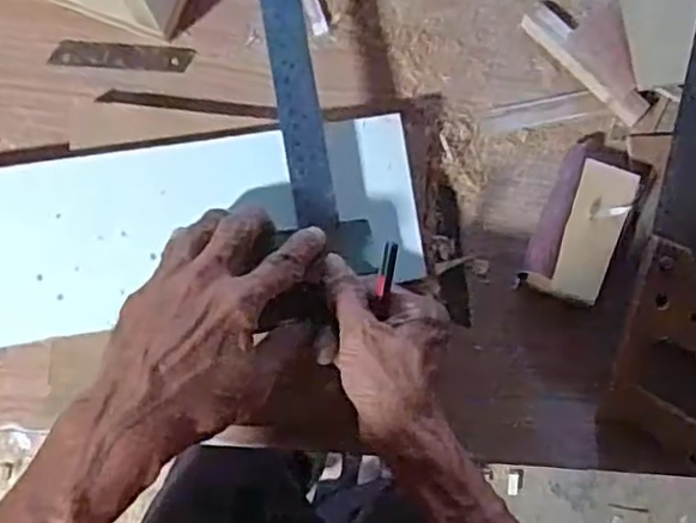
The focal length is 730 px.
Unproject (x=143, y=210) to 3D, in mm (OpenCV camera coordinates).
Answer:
(-128, -31, 483)

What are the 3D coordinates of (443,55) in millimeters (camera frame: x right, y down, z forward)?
(71, -147, 530)

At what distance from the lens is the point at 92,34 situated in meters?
0.531

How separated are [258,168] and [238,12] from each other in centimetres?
12.4

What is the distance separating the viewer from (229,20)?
0.534 m

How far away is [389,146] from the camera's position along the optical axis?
48.5 cm

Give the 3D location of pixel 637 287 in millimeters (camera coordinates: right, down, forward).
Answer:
(203, 19, 488)

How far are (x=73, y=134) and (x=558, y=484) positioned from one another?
1.005 meters

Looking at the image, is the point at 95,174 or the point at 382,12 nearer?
the point at 95,174

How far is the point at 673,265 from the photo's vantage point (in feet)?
1.578

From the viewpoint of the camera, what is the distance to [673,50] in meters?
0.505

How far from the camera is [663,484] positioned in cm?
121.5

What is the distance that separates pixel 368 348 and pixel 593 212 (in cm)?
20.1

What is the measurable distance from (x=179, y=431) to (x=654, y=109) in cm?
40.4

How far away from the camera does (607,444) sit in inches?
19.09

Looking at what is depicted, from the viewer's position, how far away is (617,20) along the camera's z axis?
0.521m

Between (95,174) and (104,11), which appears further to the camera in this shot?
(104,11)

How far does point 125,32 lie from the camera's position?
53.2 cm

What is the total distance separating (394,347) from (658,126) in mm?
280

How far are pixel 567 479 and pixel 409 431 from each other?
3.107 ft
